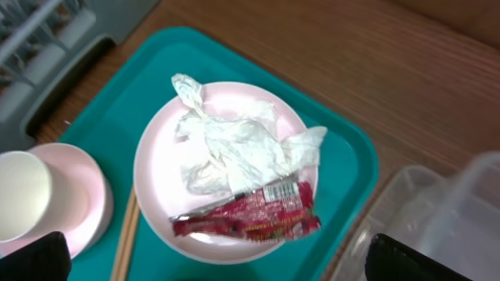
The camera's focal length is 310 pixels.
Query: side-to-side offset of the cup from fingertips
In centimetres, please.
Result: 16.2 centimeters left, roughly.
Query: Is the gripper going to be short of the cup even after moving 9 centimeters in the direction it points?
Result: yep
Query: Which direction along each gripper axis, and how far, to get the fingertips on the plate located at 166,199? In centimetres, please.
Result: Go 5.3 centimeters left, 12.5 centimeters down and 19.6 centimeters forward.
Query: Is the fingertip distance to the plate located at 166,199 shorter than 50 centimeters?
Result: yep
